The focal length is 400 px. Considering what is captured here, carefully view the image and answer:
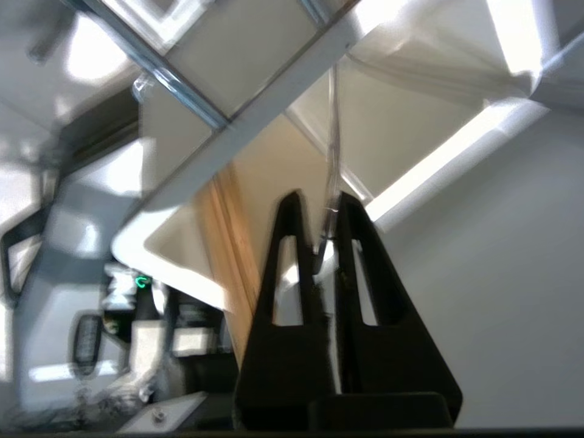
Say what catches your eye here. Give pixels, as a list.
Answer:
- spoon [332,139]

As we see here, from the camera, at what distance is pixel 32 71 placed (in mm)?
600

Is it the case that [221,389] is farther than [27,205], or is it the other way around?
[27,205]

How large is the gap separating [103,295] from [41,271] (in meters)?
0.096

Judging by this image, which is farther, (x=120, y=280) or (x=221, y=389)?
(x=120, y=280)

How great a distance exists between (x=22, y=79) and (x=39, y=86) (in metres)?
0.023

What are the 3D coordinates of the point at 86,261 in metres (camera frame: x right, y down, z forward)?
(-0.288, 0.060, 0.544)

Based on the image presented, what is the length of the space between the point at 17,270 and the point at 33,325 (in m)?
0.093

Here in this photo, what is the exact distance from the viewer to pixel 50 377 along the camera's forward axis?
0.664 meters

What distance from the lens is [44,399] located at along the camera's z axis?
693 mm

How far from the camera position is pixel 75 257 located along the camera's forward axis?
21.13 inches

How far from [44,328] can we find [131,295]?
0.134 meters

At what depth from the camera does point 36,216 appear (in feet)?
1.681

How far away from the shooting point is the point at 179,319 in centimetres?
74.0

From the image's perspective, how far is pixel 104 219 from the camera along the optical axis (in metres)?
0.513

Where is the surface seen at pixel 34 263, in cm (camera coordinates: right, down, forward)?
(-35.8, 6.1, 53.7)

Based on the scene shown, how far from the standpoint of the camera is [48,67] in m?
0.603
